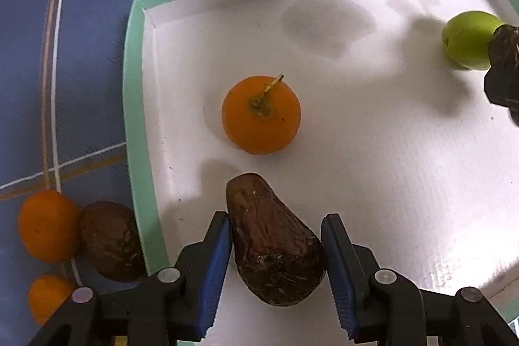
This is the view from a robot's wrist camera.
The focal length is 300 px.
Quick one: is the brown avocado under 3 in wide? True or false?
True.
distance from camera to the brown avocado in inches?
About 3.7 in.
